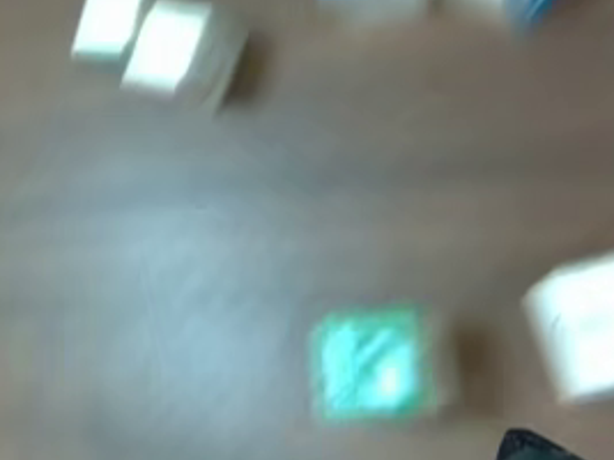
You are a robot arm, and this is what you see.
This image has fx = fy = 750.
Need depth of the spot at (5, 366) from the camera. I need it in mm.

Looks like 327 mm.

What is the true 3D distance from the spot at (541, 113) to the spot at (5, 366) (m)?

My estimate is 0.243 m.

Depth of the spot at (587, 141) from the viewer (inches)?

It's roughly 9.8 in from the lens.

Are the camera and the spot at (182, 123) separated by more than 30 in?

no

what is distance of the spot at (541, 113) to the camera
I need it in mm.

Close to 256 mm.

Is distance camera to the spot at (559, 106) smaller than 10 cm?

no

